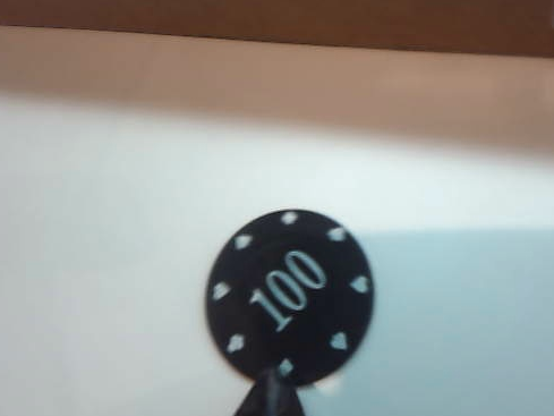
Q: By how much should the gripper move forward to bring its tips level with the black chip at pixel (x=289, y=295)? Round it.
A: Something like 2 centimetres.
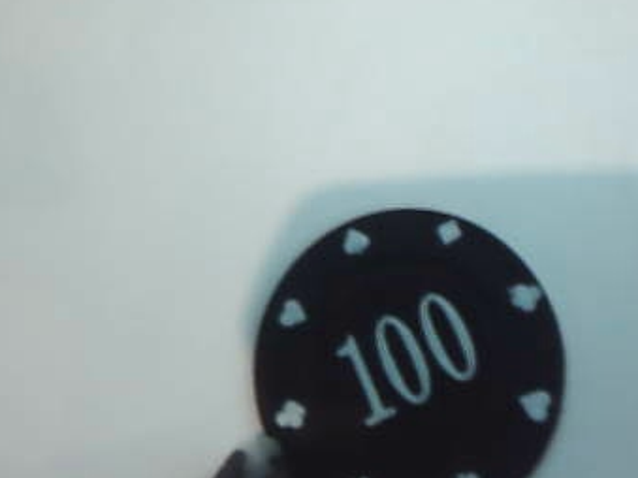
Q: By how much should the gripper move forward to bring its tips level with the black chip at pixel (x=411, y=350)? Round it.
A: Something like 1 centimetre.
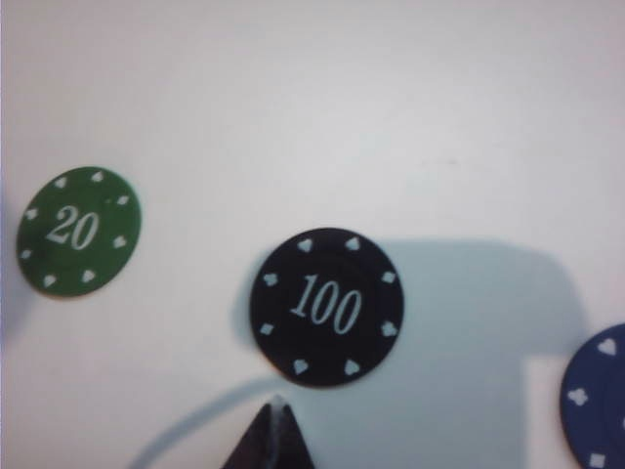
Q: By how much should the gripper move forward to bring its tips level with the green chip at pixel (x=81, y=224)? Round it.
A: Something like 5 centimetres.
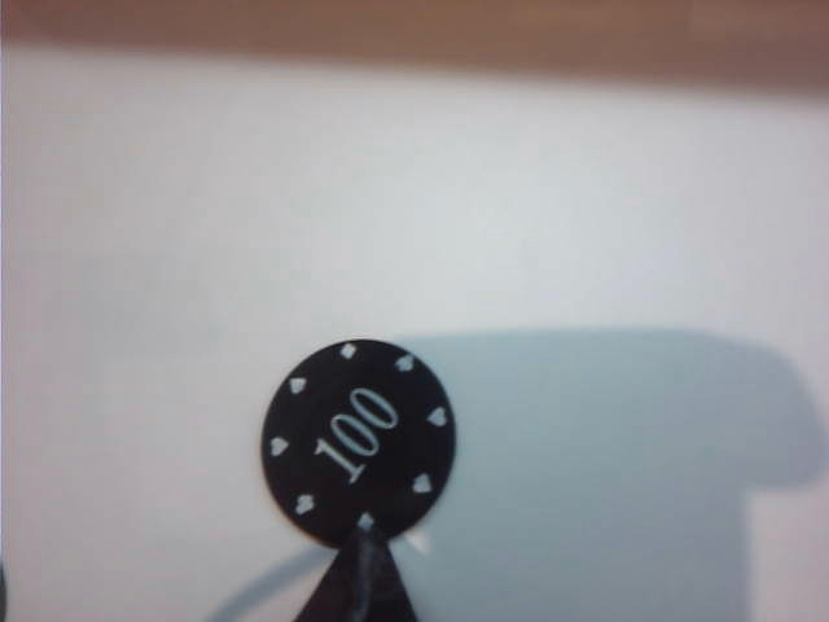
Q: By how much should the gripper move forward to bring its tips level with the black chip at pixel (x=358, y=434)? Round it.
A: Something like 2 centimetres.
